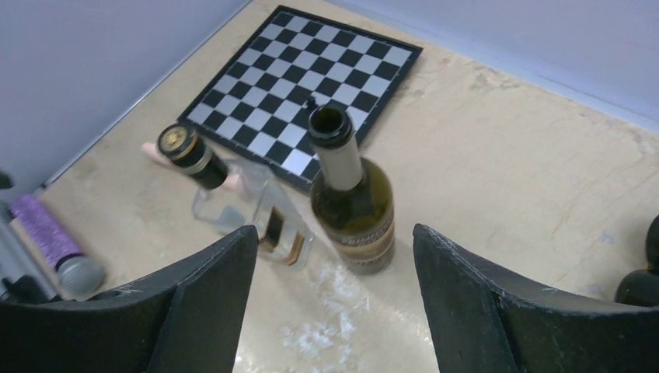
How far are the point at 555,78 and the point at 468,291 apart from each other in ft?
1.895

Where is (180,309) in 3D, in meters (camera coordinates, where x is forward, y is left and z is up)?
(0.081, 0.038, -0.029)

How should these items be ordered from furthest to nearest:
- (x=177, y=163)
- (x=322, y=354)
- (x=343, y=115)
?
(x=322, y=354), (x=177, y=163), (x=343, y=115)

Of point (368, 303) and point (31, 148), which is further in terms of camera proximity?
point (31, 148)

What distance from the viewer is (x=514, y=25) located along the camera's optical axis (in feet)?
1.686

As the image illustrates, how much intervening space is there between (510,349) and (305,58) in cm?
60.5

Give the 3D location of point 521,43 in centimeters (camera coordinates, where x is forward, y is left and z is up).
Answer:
(53.2, -29.5, 23.4)

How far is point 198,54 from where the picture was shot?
0.688 meters

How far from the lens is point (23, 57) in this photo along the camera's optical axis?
0.533 m

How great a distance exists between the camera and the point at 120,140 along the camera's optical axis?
2.044 feet

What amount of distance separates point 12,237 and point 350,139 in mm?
671

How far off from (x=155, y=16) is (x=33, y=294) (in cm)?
53.0

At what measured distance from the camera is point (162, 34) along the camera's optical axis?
2.225 ft

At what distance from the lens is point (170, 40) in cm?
69.6

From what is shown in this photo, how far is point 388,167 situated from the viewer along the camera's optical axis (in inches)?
20.02

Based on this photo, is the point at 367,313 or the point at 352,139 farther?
the point at 367,313

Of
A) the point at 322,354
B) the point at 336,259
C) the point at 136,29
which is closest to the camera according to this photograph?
the point at 322,354

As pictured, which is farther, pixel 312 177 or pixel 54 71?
pixel 54 71

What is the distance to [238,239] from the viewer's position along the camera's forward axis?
0.122 m

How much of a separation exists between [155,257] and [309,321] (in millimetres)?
262

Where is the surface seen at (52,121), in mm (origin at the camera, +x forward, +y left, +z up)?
(604, 514, 126)

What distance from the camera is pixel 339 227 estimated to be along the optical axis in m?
0.284

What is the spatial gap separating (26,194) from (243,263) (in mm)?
744
